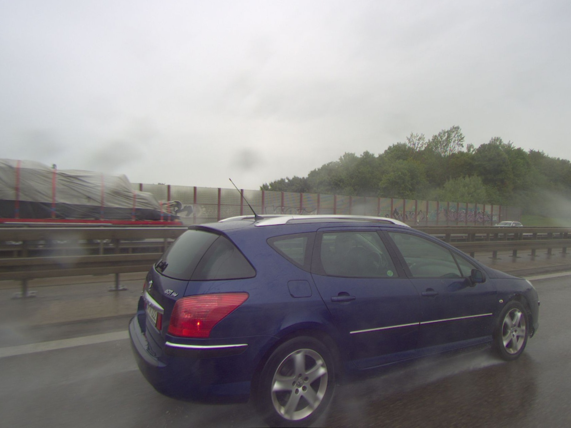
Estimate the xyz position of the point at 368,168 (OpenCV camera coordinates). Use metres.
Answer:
(15.45, -8.07, 64.84)

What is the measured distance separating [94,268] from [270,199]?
1933 cm

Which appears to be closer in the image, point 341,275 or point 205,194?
point 341,275

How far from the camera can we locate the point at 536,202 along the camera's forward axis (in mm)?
69945

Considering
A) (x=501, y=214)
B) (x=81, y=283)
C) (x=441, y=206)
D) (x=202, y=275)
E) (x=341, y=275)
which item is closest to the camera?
(x=202, y=275)

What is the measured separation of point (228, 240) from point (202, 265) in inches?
11.3

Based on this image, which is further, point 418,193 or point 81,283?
point 418,193

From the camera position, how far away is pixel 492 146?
220 feet

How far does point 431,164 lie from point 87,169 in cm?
6504

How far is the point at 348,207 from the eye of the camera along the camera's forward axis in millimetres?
36053

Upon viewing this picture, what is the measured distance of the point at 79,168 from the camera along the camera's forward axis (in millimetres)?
13322

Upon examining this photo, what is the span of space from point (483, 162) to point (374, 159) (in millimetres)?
20363

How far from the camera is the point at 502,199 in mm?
65079

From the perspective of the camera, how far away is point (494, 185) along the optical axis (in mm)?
67552

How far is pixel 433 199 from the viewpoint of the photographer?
57512 millimetres

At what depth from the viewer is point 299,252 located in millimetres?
2711

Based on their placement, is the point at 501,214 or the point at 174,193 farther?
the point at 501,214

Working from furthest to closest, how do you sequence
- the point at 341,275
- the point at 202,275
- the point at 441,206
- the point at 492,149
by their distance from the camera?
the point at 492,149
the point at 441,206
the point at 341,275
the point at 202,275

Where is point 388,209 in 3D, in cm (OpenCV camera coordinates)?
(1155, -42, 3909)

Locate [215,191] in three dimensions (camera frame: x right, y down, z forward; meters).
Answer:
(-5.78, -1.75, 29.03)

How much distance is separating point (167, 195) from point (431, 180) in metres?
68.8

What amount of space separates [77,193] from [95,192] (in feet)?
2.02

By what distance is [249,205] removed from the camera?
30.6 m
